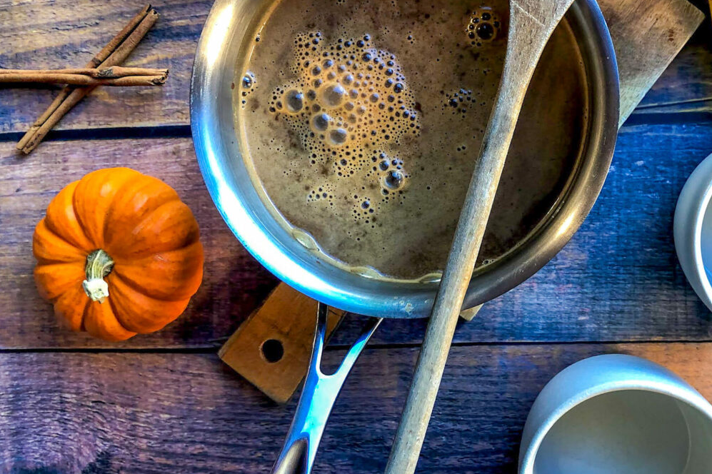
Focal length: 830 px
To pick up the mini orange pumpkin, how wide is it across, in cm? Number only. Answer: 7
